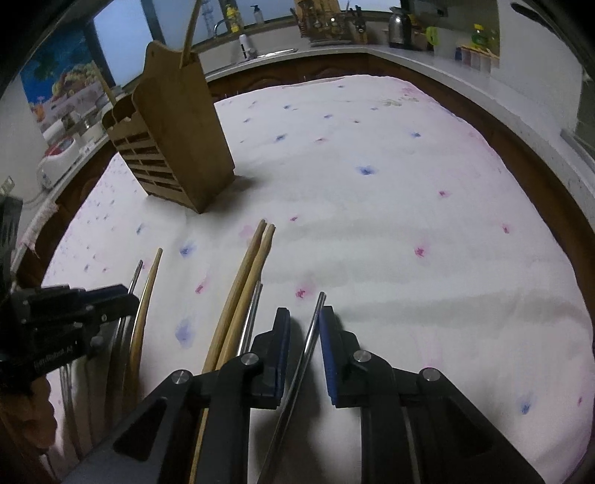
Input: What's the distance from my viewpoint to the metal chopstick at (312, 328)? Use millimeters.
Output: 125mm
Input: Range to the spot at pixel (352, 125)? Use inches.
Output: 10in
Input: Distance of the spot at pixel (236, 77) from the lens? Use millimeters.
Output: 875mm
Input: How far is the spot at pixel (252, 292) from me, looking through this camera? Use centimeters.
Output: 15cm
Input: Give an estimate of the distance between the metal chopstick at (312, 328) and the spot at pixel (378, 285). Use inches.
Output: 2in
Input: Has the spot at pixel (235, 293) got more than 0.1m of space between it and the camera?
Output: Yes
